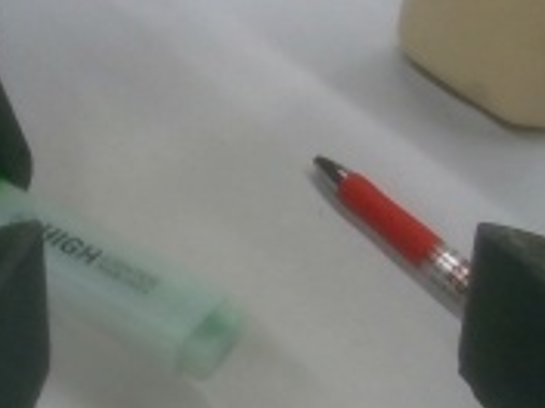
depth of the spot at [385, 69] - 29.7cm.
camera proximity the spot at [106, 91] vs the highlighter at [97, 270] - The highlighter at [97, 270].
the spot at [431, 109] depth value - 28.1cm.
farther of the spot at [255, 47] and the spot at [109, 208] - The spot at [255, 47].
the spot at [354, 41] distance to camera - 30.9cm.
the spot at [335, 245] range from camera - 22.8cm.
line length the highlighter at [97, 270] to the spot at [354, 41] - 19.1cm.
